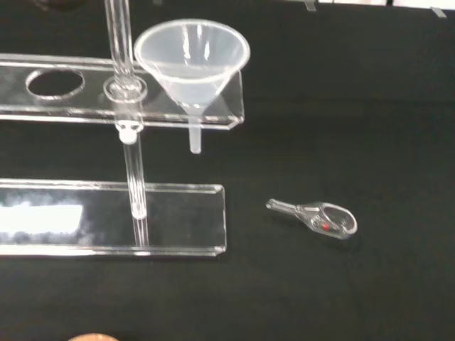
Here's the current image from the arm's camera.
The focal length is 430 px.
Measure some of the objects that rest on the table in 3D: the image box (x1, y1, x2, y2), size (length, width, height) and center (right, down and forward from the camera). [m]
small clear glass scoop: [266, 199, 358, 239], [0.105, 0.030, 0.023], [0.099, 0.054, 0.513] m

